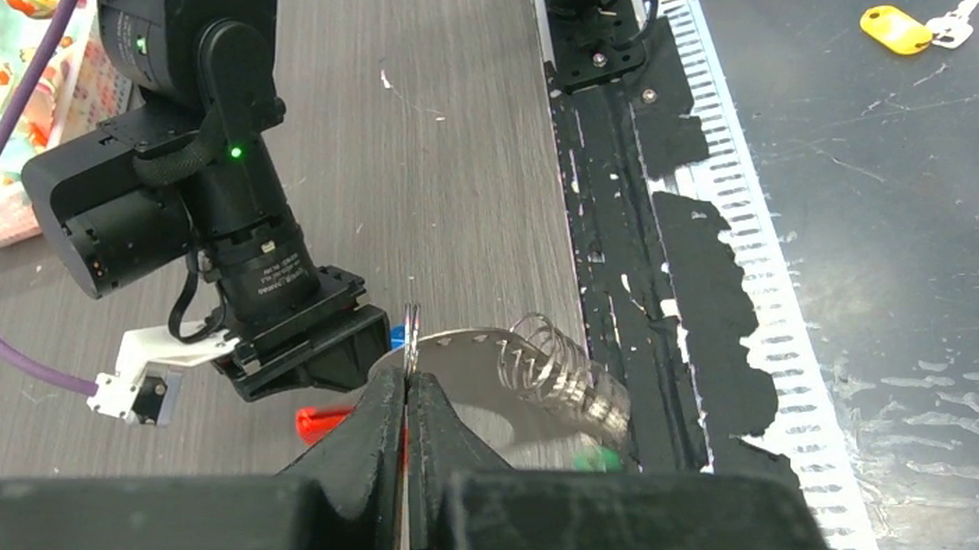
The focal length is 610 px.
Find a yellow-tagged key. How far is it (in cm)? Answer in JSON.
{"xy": [893, 27], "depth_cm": 40.6}
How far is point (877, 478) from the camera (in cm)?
31.8
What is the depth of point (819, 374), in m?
0.347
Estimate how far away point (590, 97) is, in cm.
48.8
